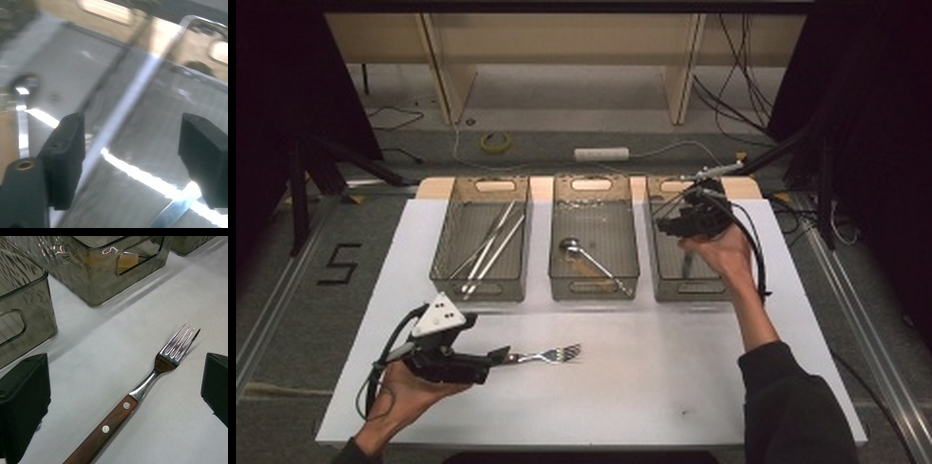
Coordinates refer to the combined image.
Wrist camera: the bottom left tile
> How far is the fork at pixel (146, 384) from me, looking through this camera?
0.197 m
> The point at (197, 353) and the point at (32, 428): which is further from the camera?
the point at (197, 353)
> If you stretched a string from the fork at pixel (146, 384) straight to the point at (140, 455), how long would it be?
0.061 m
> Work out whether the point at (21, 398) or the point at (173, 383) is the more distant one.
the point at (173, 383)
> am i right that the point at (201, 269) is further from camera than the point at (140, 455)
yes
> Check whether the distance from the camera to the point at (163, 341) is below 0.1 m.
no
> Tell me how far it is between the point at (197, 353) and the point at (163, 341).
0.038 m
